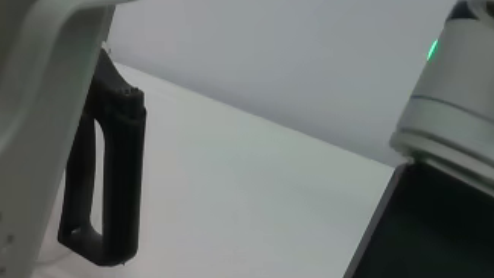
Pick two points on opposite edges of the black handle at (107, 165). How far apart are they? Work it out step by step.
Real span: about 9.6 cm
Edges: (95, 263), (119, 75)
Span in pixels = sqrt((119 - 95)^2 + (263 - 75)^2) = 190 px
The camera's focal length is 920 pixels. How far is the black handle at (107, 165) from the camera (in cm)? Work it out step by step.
Depth = focal length * real span / span in pixels = 920 * 9.6 / 190 = 46.5 cm
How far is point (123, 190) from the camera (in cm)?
45.8
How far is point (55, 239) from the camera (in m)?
0.514
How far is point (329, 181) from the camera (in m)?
0.750
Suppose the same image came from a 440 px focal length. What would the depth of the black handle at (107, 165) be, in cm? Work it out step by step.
Depth = focal length * real span / span in pixels = 440 * 9.6 / 190 = 22.2 cm
